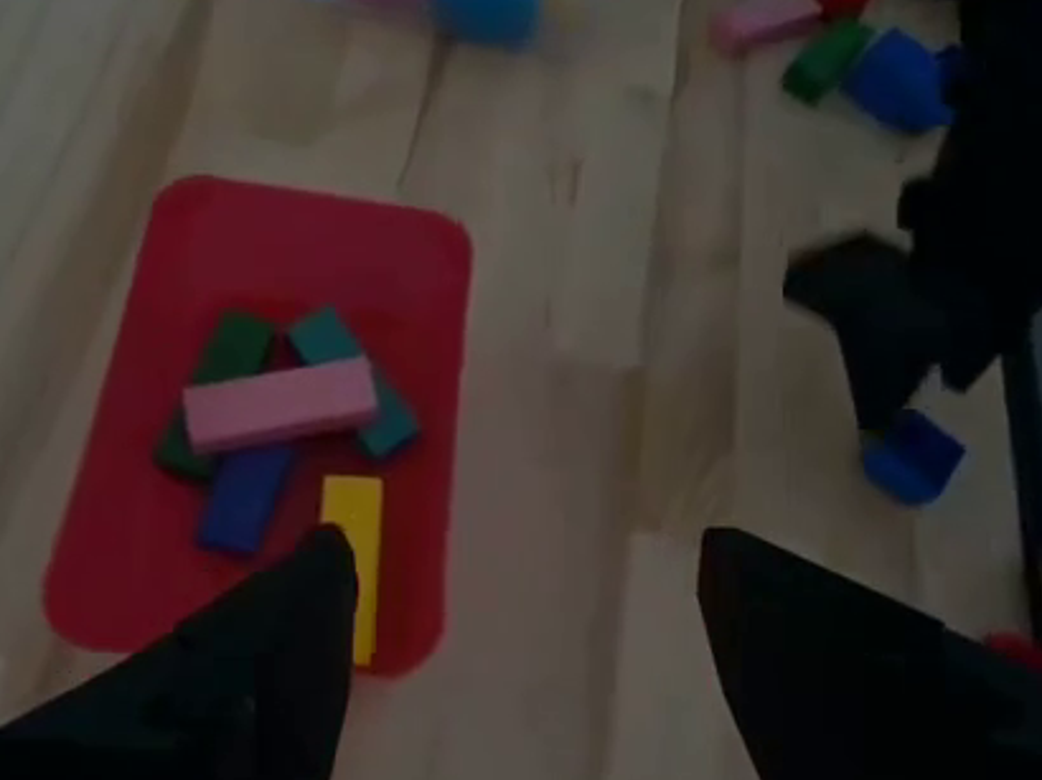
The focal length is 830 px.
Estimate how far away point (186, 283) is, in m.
0.344
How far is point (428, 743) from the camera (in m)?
0.317
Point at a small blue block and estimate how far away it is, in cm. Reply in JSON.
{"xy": [911, 458], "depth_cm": 37.9}
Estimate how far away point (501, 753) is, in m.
0.320
